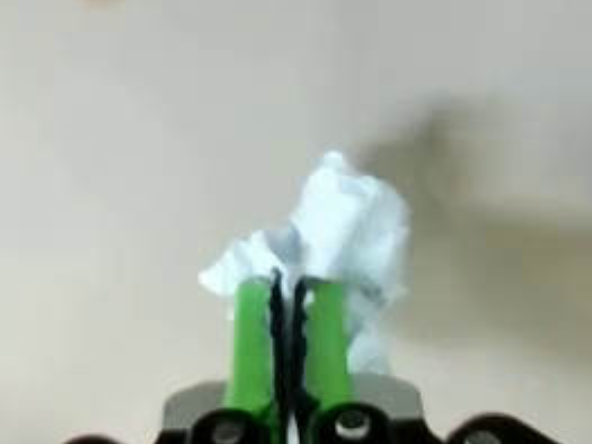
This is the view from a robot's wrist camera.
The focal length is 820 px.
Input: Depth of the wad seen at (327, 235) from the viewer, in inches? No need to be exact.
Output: 6 inches
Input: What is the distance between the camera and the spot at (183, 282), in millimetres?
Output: 248 millimetres
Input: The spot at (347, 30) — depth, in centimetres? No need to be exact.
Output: 19 centimetres
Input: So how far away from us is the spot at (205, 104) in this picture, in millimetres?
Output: 226 millimetres
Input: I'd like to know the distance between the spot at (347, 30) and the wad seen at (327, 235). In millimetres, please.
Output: 62 millimetres
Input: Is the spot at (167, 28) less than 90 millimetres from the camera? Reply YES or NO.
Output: NO
